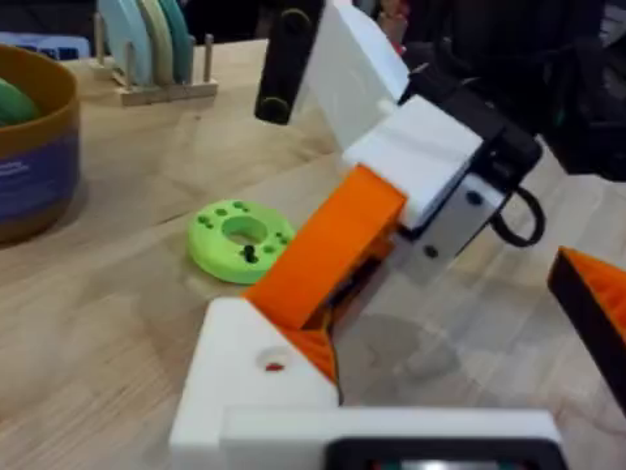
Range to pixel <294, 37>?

28.6 cm

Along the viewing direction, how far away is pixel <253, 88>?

66.7 cm

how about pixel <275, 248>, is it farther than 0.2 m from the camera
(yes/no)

Yes

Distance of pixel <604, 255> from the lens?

54.0 cm

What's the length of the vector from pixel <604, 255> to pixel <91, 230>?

53.9 cm

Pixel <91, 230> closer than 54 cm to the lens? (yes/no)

Yes

